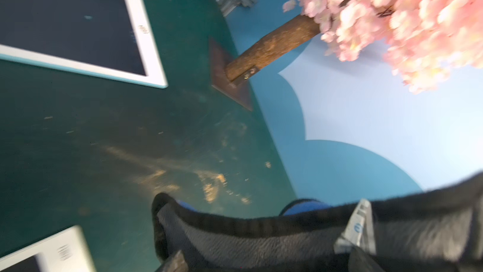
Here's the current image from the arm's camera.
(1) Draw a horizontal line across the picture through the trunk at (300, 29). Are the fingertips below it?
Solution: Yes.
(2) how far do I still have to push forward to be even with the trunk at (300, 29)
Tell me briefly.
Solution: Approximately 37.3 cm.
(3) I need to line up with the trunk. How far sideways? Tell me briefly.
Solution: 6.7 cm to the right, roughly.
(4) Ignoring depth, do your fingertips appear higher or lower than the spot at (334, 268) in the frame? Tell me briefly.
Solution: In the frame, the fingertips appear higher than the spot at (334, 268).
